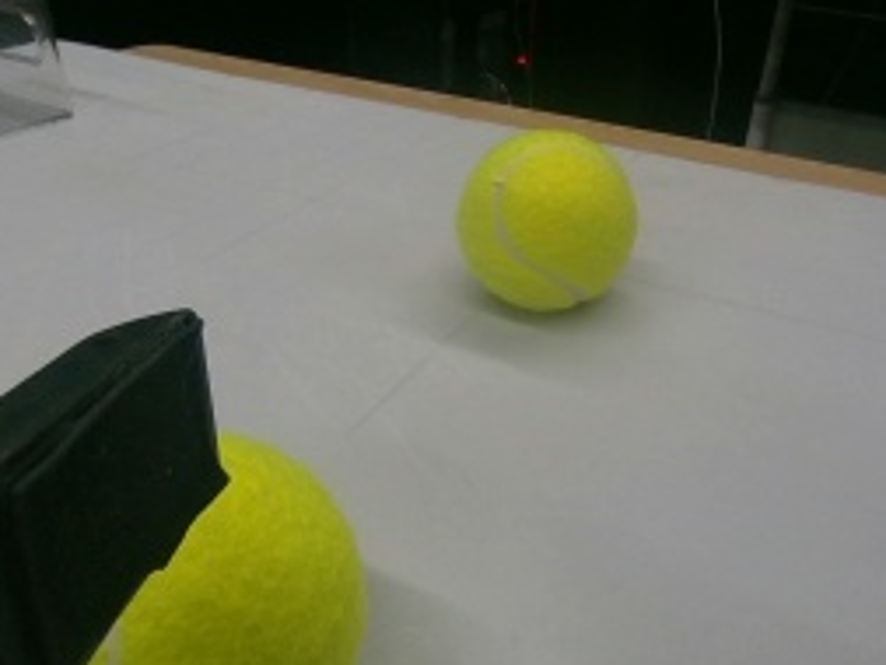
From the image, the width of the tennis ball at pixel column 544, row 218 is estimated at 6.3cm.
